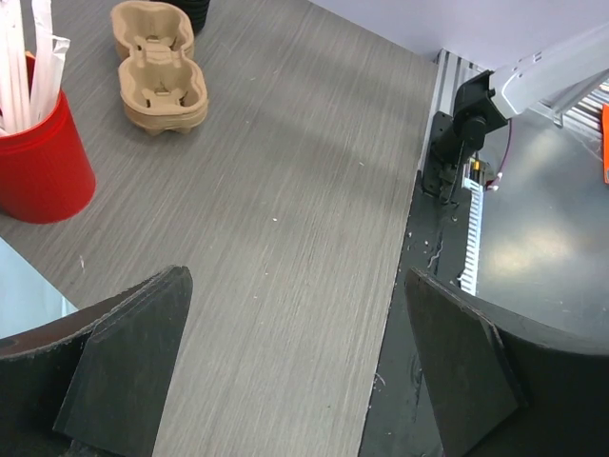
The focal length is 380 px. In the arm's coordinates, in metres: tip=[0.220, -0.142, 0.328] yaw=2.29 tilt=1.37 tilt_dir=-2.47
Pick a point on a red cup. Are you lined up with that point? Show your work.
Red cup: pixel (48, 178)
Where the gripper would land if it went straight down: (233, 375)
Gap right in the picture ≈ -0.210 m
Gap up in the picture ≈ 0.172 m
Picture right, in the arm's axes = (cos(yaw), sin(yaw)) = (cos(2.29), sin(2.29)) = (-0.659, 0.752)
Picture up, in the arm's axes = (-sin(yaw), cos(yaw)) = (-0.752, -0.659)
Move = gap right × picture right + gap up × picture up = -0.210 × (-0.659, 0.752) + 0.172 × (-0.752, -0.659) = (0.009, -0.271) m
Target = tip + move = (0.220, -0.142) + (0.009, -0.271) = (0.229, -0.413) m
Distance to move = √(0.009² + (-0.271)²) = 0.271 m
Lined up (within 0.02 m)? 0.271 ≥ 0.02, so no
